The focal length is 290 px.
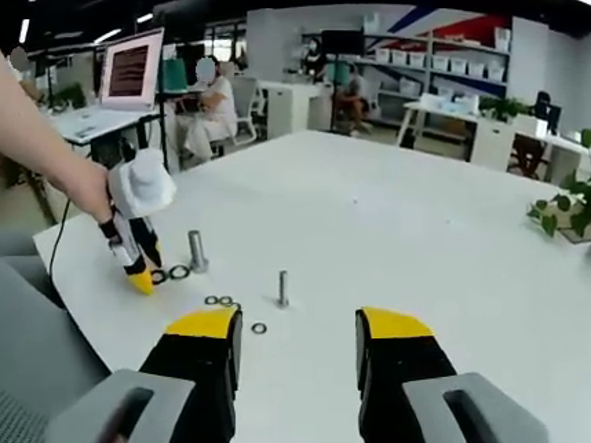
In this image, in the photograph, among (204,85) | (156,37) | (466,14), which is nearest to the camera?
(156,37)

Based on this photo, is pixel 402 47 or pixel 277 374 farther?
pixel 402 47

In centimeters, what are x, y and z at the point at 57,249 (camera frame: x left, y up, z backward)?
(46.2, -7.4, -42.7)

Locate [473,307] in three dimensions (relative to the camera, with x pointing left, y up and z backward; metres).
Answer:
(-0.267, -0.139, -0.370)

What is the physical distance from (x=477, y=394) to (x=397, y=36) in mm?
5872

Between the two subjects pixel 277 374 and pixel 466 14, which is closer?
pixel 277 374

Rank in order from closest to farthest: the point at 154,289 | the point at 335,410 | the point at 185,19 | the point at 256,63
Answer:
the point at 335,410, the point at 154,289, the point at 185,19, the point at 256,63

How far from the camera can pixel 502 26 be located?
3293 millimetres

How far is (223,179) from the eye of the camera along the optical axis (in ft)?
2.503

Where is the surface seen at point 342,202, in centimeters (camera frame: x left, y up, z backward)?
(-10.9, 4.2, -66.9)

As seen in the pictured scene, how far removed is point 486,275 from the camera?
43.1 cm

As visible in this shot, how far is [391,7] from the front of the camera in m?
4.283

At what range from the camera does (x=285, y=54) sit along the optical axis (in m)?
5.732

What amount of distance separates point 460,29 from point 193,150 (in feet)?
16.472

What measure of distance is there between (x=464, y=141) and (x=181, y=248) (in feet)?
15.360

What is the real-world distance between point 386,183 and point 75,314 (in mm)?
778

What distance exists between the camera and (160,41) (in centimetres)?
63.4

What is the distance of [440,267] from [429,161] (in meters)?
0.655

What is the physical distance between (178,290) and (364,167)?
0.688 metres

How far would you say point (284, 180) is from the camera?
771mm

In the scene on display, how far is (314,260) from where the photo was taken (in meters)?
0.480

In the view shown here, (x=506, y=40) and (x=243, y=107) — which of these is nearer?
(x=243, y=107)

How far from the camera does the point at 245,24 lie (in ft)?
18.002
